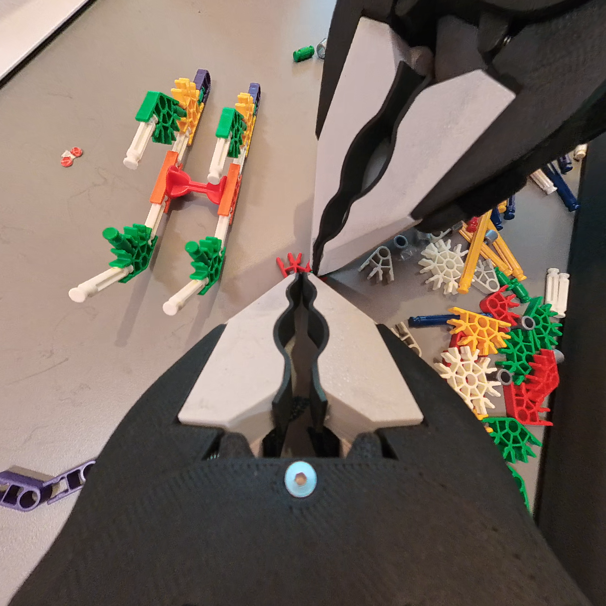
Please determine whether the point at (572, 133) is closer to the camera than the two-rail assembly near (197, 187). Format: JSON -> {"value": true}
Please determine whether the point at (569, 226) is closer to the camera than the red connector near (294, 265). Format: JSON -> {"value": false}
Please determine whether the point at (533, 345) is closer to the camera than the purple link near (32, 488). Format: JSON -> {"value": false}
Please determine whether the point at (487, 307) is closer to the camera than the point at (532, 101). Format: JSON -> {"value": false}
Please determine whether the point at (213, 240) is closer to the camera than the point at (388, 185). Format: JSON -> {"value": false}
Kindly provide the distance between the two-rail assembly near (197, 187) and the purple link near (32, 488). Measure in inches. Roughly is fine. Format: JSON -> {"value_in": 6}
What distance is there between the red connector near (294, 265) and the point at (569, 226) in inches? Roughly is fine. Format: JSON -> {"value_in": 9}
